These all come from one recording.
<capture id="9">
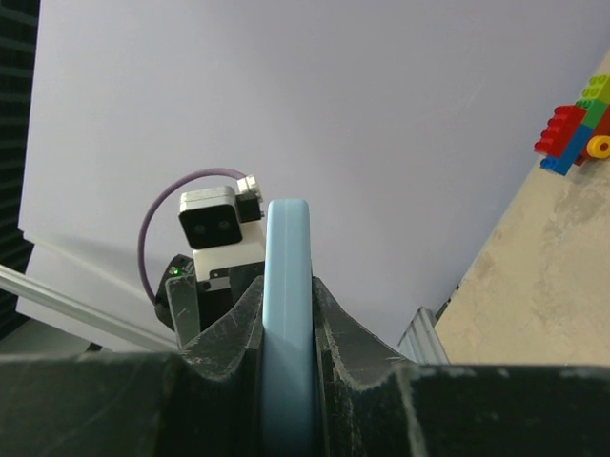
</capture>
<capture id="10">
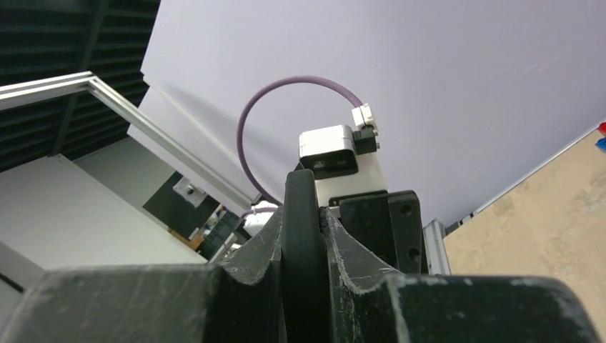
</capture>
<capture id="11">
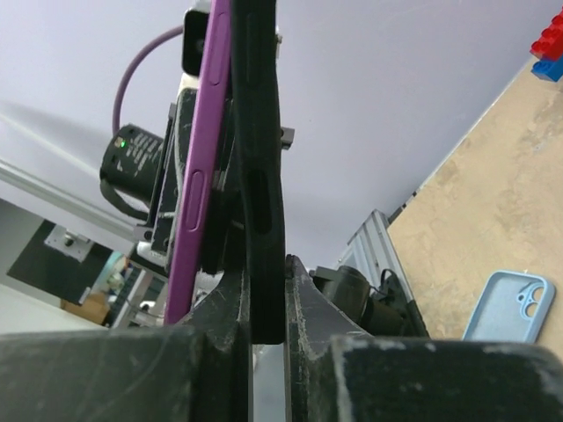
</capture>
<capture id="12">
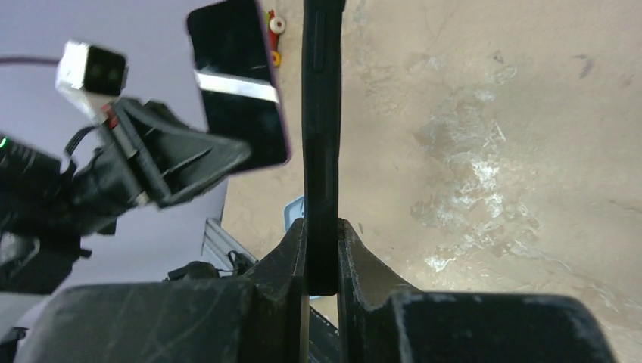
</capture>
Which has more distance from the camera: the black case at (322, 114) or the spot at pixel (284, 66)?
spot at pixel (284, 66)

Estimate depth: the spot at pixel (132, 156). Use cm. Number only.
27.8

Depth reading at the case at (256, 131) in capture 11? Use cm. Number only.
10.2

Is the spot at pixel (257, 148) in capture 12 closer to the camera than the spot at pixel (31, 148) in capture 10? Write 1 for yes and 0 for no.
1

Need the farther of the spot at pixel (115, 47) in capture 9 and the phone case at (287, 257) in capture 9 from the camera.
spot at pixel (115, 47) in capture 9

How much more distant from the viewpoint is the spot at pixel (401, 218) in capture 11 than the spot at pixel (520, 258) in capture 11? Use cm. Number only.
26.9

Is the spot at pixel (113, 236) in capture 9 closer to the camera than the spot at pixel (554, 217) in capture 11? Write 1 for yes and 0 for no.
0

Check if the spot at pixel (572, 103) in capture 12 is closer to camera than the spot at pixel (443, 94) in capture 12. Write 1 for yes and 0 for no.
1

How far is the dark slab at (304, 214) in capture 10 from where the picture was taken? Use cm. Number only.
11.4

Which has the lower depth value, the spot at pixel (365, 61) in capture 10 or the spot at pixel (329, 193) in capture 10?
spot at pixel (329, 193) in capture 10

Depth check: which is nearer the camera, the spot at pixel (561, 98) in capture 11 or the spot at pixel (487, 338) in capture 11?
spot at pixel (487, 338) in capture 11

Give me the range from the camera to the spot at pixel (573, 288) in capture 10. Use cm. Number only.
40.7

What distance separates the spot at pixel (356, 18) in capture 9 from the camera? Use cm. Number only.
67.0

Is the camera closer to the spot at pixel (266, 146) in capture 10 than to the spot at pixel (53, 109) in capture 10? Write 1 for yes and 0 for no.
1

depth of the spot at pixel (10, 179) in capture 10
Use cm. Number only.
256.0

